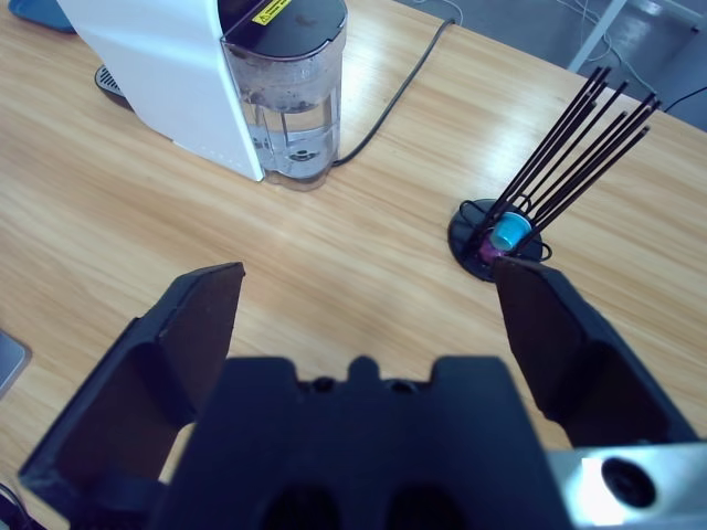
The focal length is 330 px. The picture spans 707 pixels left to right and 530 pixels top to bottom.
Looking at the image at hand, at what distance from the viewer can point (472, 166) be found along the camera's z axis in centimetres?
43.2

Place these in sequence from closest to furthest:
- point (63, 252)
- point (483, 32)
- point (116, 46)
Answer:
point (116, 46), point (63, 252), point (483, 32)

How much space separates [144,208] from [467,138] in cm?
41.6

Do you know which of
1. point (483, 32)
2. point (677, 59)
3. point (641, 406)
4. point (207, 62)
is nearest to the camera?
point (641, 406)

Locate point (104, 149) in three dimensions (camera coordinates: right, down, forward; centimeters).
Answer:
(-31.6, -16.0, 39.6)

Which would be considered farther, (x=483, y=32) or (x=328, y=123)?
(x=483, y=32)

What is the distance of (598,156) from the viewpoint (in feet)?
0.86

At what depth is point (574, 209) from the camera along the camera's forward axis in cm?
41.9

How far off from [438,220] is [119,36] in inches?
14.15

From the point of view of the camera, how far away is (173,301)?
8.2 centimetres

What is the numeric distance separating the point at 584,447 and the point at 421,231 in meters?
0.33

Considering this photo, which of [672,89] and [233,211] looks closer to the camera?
[233,211]

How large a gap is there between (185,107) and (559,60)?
6.683ft

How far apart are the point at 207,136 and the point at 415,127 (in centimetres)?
26.4

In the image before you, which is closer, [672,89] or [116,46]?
[116,46]

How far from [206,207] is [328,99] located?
0.19 metres

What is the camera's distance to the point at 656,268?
0.40 m

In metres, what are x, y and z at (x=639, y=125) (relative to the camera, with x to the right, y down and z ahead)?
(0.197, -0.111, 0.228)

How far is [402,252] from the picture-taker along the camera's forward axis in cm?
37.9

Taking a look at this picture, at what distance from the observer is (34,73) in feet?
1.42

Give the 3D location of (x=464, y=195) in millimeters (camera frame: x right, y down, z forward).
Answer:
(129, -107, 414)

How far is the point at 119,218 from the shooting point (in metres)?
0.36

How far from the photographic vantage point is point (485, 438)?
0.05 m
